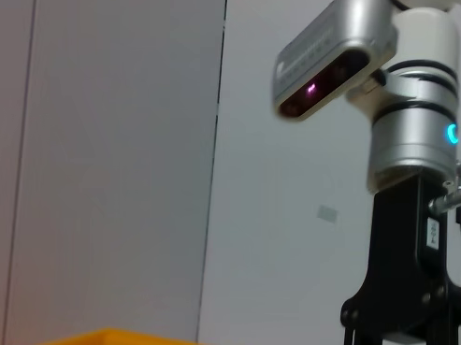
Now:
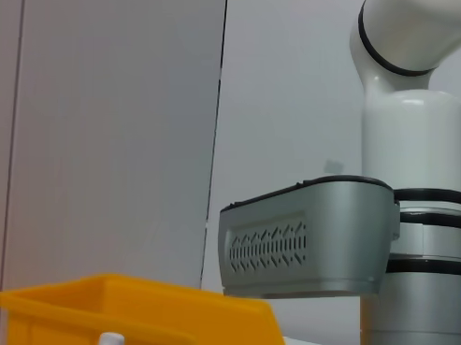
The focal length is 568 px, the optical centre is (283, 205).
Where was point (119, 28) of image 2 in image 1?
[117, 89]
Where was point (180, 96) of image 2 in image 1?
[176, 148]
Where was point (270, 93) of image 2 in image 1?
[263, 143]
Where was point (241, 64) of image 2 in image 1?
[235, 114]
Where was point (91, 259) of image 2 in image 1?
[89, 312]
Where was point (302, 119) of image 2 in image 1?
[294, 167]
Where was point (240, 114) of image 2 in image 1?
[235, 163]
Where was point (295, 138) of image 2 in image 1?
[288, 186]
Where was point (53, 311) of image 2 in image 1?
out of view
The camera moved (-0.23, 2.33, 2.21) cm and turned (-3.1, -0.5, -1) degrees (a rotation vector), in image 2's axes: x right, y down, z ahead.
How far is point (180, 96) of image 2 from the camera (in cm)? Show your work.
Match in image 1: (176, 148)
Lens distortion: small
With the camera's turn undone = (176, 148) rotated by (3.1, 0.5, 1) degrees = (182, 115)
Disparity in y = 115 - 96 = 19 px
Pixels from centre = 115 - 205 = -90 px
Depth = (focal length * move down - pixels from centre * move ahead) / disparity = (568 * 2.33 - (-90) * 2.21) / 19 = (1323.44 - (-198.9)) / 19 = 1522.34 / 19 = 80.1 cm
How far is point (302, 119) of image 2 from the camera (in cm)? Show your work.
Match in image 1: (294, 167)
Lens distortion: small
With the camera's turn undone = (294, 167) rotated by (3.1, 0.5, 1) degrees = (300, 136)
Disparity in y = 136 - 119 = 17 px
Pixels from centre = 136 - 205 = -69 px
Depth = (focal length * move down - pixels from centre * move ahead) / disparity = (568 * 2.33 - (-69) * 2.21) / 17 = (1323.44 - (-152.49)) / 17 = 1475.93 / 17 = 86.8 cm
